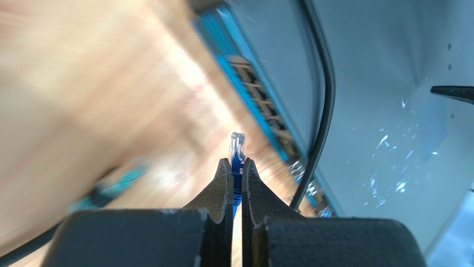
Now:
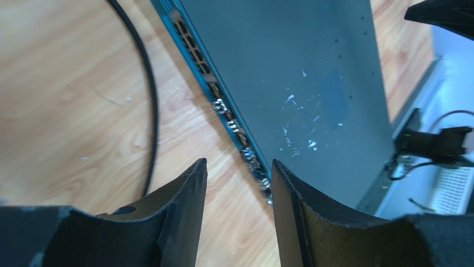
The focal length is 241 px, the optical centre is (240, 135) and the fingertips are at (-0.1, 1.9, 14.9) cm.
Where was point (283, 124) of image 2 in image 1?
[372, 174]
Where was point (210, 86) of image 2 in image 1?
[280, 141]
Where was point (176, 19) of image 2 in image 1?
[239, 65]
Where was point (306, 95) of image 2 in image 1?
[402, 130]
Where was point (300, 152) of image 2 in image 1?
[386, 199]
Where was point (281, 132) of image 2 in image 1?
[368, 184]
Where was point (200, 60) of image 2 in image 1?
[272, 114]
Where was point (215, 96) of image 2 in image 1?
[287, 153]
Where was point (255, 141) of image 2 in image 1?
[334, 198]
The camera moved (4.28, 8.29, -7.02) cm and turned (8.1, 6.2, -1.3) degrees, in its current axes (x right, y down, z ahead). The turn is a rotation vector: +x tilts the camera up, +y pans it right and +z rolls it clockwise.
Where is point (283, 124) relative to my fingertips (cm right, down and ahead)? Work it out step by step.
Same point in image 1: (372, 174)
Lens distortion: small
Corrected for the turn = (372, 174) rotated by (-8.1, -6.2, 1.3) degrees = (342, 210)
Shift in y = 210 − 124 = 86 px
Pixels from centre = 210 − 135 = 75 px
Depth = (focal length × move down − pixels from centre × move ahead) / shift = (241 × 8.29 − 75 × (-7.02)) / 86 = (1997.89 − (-526.5)) / 86 = 2524.39 / 86 = 29.4 cm
Right of the camera = (x − centre x) × depth / focal length = (283 − 240) × 29.4 / 241 = 5.2 cm
Down from the camera = (y − centre y) × depth / focal length = (124 − 135) × 29.4 / 241 = -1.3 cm
Offset = (right, down, depth) − fingertips = (5.2, -1.3, 29.4) − (-0.1, 1.9, 14.9) = (5.3, -3.2, 14.5) cm
Between the fingers? no
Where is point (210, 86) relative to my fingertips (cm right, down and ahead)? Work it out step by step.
Same point in image 1: (280, 141)
Lens distortion: small
Corrected for the turn = (280, 141) rotated by (-8.1, -6.2, 1.3) degrees = (253, 176)
Shift in y = 176 − 86 = 90 px
Pixels from centre = 176 − 135 = 41 px
Depth = (focal length × move down − pixels from centre × move ahead) / shift = (241 × 8.29 − 41 × (-7.02)) / 90 = (1997.89 − (-287.82)) / 90 = 2285.71 / 90 = 25.4 cm
Right of the camera = (x − centre x) × depth / focal length = (210 − 240) × 25.4 / 241 = -3.2 cm
Down from the camera = (y − centre y) × depth / focal length = (86 − 135) × 25.4 / 241 = -5.2 cm
Offset = (right, down, depth) − fingertips = (-3.2, -5.2, 25.4) − (-0.1, 1.9, 14.9) = (-3.1, -7.1, 10.5) cm
Between the fingers? no
